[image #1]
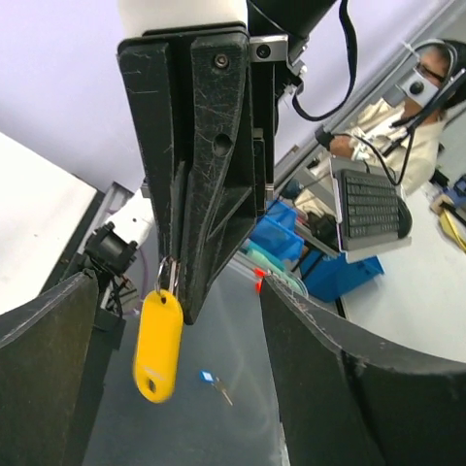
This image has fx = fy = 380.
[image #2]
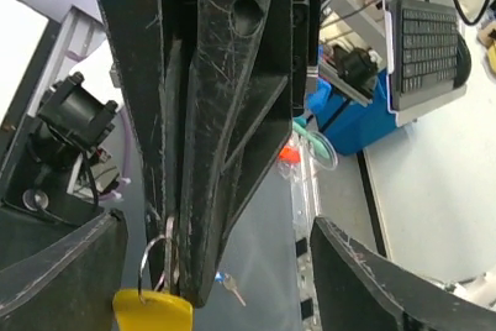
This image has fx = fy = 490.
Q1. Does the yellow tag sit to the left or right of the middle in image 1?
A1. Left

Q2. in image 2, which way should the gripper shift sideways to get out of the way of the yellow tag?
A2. Right

